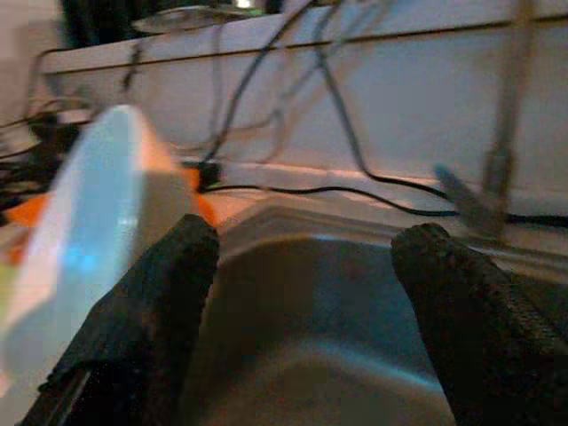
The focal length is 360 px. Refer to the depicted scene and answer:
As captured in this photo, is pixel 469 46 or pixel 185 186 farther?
pixel 469 46

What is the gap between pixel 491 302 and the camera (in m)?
0.07

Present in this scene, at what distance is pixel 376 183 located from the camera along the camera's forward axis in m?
0.45

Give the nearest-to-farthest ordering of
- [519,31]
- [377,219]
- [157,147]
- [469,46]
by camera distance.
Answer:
[157,147], [519,31], [469,46], [377,219]

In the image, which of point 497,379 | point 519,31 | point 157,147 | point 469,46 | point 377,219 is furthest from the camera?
point 377,219

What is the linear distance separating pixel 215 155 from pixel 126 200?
464 mm

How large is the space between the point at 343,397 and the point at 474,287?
15.46 inches

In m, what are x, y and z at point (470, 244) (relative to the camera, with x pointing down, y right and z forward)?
(0.035, 0.188, 0.350)

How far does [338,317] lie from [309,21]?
1.128 feet

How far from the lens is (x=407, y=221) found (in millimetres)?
410

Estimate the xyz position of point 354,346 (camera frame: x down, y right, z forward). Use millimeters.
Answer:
(166, 88, 428)

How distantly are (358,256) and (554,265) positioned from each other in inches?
6.98

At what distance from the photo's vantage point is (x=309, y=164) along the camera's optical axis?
0.50 meters

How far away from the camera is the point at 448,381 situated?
7.7 centimetres

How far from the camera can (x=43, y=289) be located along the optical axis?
0.778ft

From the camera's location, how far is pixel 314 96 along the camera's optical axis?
0.45 m

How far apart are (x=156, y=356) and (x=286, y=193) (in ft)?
1.52

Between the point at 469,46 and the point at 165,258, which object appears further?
the point at 469,46

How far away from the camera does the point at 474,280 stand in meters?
0.07

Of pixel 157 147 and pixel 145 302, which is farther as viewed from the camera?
pixel 157 147

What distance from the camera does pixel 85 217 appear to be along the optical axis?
23.6cm

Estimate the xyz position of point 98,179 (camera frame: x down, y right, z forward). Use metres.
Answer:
(-0.019, -0.118, 0.226)

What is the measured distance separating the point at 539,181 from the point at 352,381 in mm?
300
